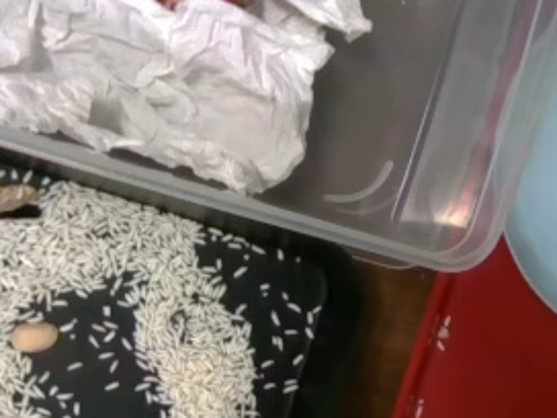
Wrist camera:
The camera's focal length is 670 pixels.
1. Report the depth value at the surface at (127, 85). In centimetres, please.
about 29.6 cm
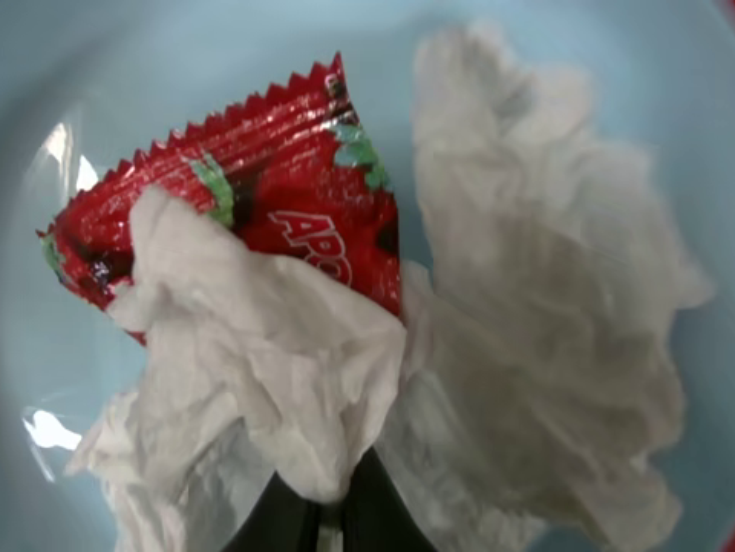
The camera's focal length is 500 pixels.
2. Report the depth value at the surface at (179, 407). In centimetres, please.
about 8.7 cm
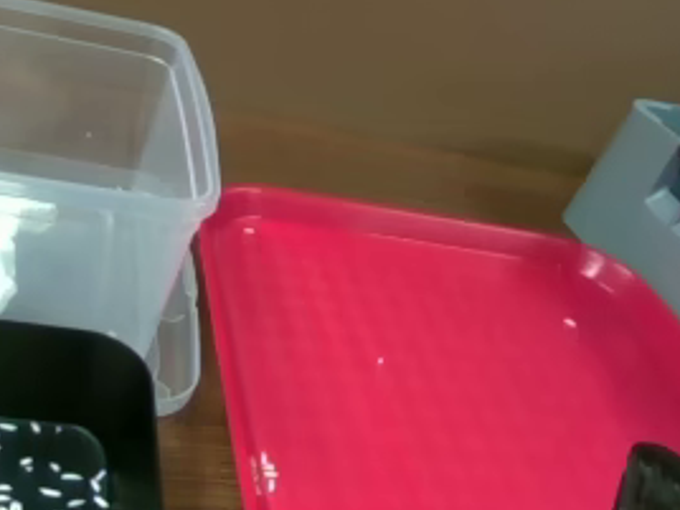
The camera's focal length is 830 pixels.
3. Report the depth value at the surface at (612, 216). In centimetres, please.
about 60.4 cm
